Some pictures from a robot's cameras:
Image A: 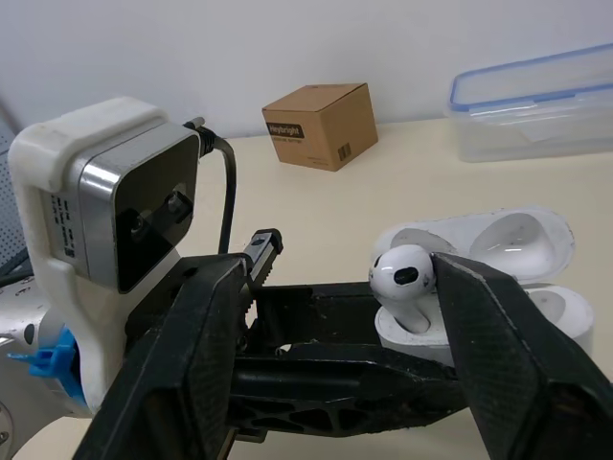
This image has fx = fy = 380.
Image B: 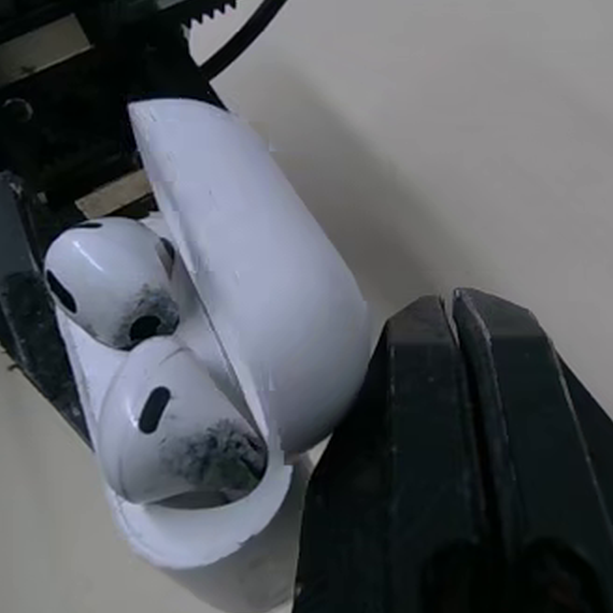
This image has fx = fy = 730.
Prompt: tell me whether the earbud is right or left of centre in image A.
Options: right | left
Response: right

